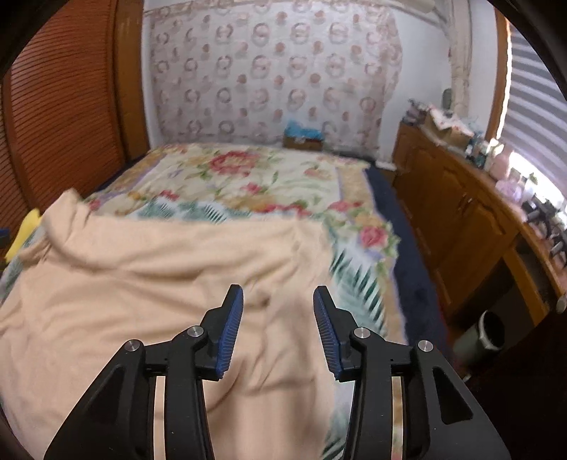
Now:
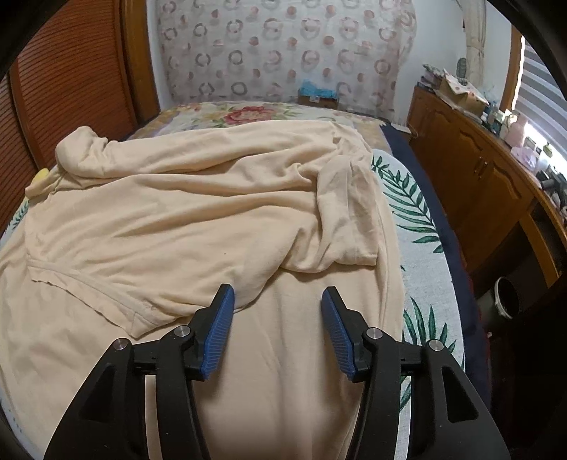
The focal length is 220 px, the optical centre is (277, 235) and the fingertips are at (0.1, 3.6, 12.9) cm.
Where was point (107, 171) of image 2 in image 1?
[90, 262]
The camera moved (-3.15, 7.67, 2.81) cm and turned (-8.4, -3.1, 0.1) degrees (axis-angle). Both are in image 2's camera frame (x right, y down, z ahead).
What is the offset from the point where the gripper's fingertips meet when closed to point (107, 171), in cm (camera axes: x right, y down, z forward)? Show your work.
In image 1: (90, 262)
Lens distortion: too large to triangulate
Depth by eye ≈ 18.6 cm
Right of the camera ≈ -19.4 cm
Down from the camera ≈ -7.2 cm
Offset = (right, down, depth) - fingertips = (-19.4, -7.2, 18.6) - (0.1, 3.6, 12.9) = (-19.5, -10.8, 5.7) cm
Between the fingers? no
